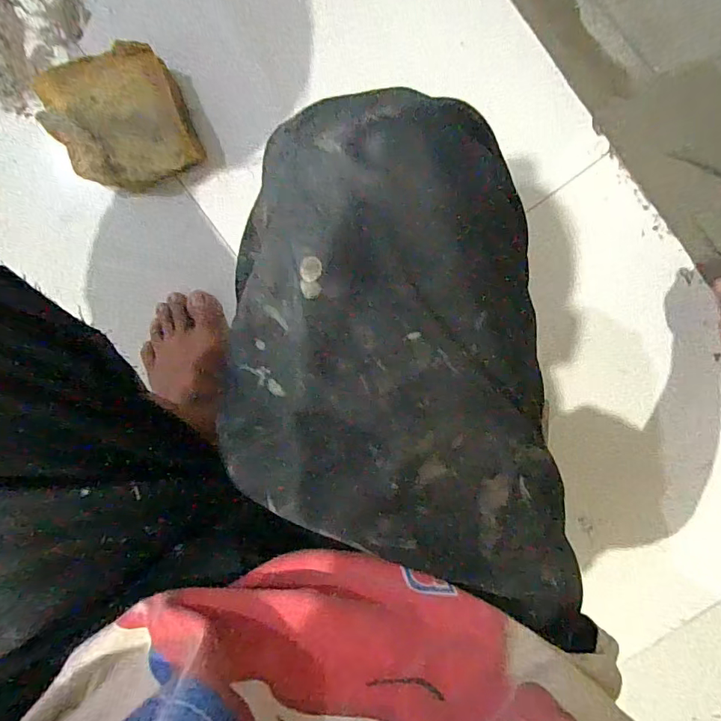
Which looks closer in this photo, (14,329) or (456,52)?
(14,329)

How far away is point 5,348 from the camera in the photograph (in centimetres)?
29.4

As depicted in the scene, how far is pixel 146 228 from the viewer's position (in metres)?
0.599

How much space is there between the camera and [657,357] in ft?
2.066

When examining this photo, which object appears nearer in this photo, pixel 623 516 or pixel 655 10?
pixel 655 10

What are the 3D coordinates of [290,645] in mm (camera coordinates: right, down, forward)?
(-33, 134, 225)

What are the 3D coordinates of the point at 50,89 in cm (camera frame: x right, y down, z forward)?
(-34.9, -30.5, 53.7)

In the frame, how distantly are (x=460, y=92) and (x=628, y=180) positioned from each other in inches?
9.21

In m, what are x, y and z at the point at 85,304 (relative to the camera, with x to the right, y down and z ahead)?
(-0.355, -0.072, 0.617)

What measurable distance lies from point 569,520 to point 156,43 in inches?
32.47

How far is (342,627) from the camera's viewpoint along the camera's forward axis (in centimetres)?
23.9

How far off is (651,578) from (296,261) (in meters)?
0.707

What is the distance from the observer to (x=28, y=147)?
58.5cm

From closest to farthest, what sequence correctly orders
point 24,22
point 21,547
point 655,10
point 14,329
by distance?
point 21,547
point 14,329
point 655,10
point 24,22

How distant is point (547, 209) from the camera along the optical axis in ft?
1.966

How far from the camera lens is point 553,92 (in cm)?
57.4

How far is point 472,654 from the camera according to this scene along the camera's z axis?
9.24 inches

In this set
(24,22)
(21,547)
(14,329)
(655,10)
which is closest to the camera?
(21,547)

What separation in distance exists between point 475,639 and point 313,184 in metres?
0.233

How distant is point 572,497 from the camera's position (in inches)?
26.31

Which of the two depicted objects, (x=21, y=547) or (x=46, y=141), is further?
(x=46, y=141)

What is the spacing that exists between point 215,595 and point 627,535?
2.070 ft

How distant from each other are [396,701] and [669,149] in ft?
1.904
